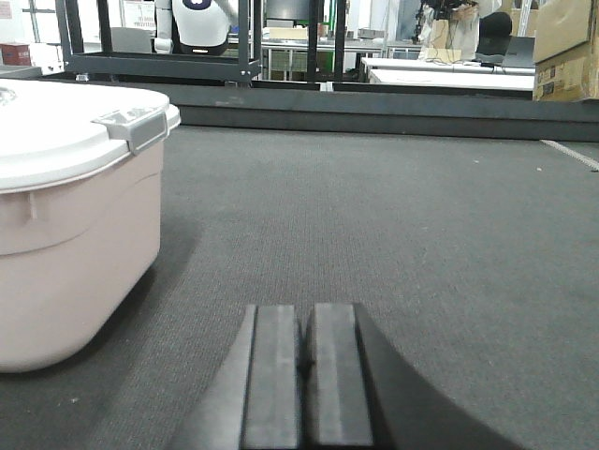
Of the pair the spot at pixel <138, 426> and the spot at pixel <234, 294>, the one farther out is the spot at pixel <234, 294>.
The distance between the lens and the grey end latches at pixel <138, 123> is 0.31 m.
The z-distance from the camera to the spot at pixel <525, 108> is 0.95 m.
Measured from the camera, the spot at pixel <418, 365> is 0.33 m away.
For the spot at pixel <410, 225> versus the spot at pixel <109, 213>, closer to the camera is the spot at pixel <109, 213>.
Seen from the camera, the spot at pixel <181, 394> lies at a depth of 0.29 m.
